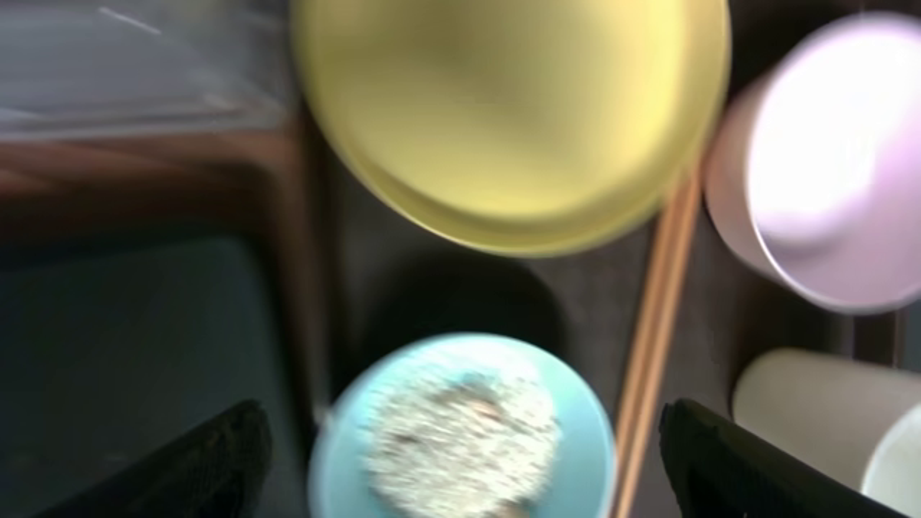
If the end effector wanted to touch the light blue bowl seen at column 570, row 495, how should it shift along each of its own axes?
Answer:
The arm brings its fingertips to the light blue bowl by translating the gripper 5.2 centimetres right, 12.8 centimetres down and 8.0 centimetres forward.
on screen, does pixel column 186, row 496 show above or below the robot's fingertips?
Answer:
In the picture, pixel column 186, row 496 is below the robot's fingertips.
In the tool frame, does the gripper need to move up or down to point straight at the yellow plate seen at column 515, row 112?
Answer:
To aim directly at the yellow plate seen at column 515, row 112, the end effector must shift, in its own frame, up.
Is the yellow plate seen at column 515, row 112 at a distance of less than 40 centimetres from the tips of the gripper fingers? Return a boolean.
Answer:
true
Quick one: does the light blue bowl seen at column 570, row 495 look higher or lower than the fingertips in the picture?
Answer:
The light blue bowl seen at column 570, row 495 is lower in the picture.
